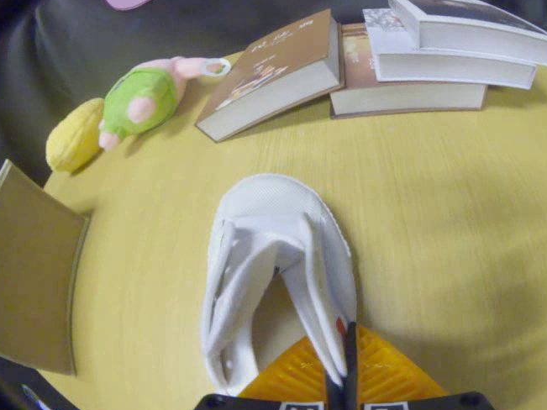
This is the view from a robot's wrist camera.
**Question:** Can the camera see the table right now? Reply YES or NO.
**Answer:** YES

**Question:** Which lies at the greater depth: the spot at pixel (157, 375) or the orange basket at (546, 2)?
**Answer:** not in the image

